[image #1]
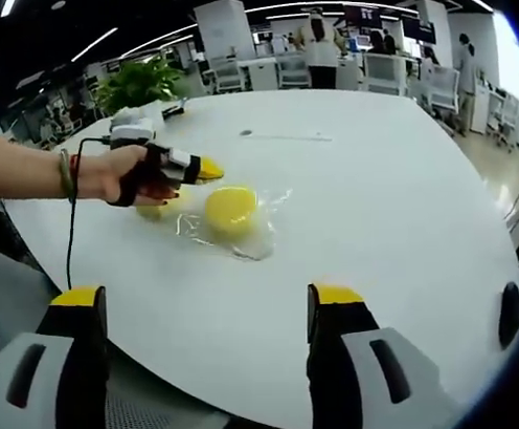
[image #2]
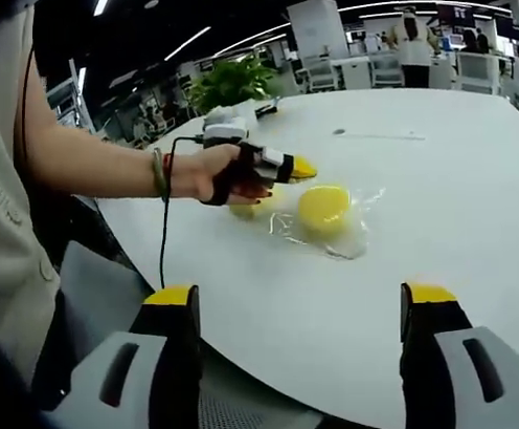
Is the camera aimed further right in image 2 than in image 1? No.
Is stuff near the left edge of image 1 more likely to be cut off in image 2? No.
